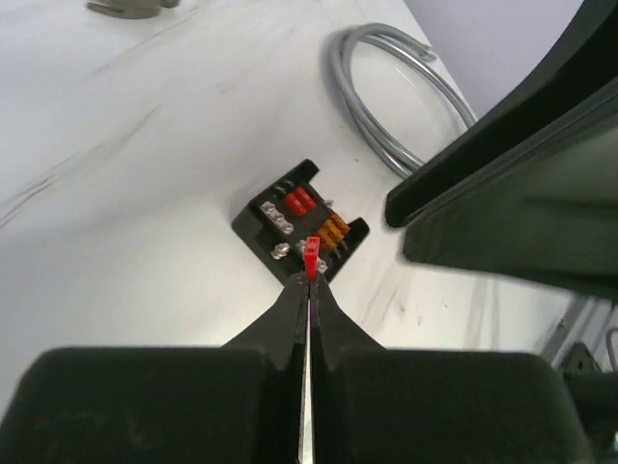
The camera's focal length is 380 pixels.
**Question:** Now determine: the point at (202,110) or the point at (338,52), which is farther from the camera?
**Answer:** point at (338,52)

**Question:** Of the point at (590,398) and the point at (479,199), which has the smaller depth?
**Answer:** point at (479,199)

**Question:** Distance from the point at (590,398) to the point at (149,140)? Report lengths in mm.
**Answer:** 526

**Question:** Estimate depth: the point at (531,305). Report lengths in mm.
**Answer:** 493

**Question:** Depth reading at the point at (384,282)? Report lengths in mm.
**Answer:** 362

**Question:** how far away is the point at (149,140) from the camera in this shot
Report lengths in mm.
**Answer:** 287

